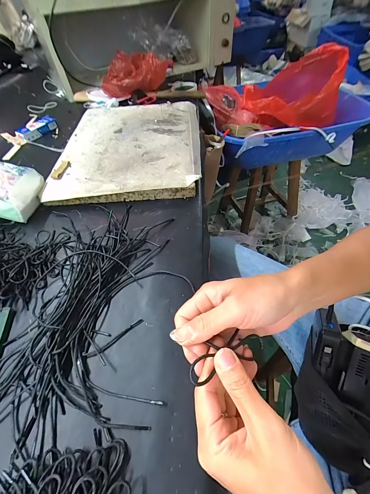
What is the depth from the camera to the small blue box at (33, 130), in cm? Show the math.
Edge pixels: (17, 134), (54, 118)
True span across the view ≈ 11.3 cm
Span in the image = √((54 − 17)² + (134 − 118)²) = 40 px
Focal length ≈ 240 px
Depth = focal length × true span / span in the image = 240 × 11.3 / 40 = 67.8 cm
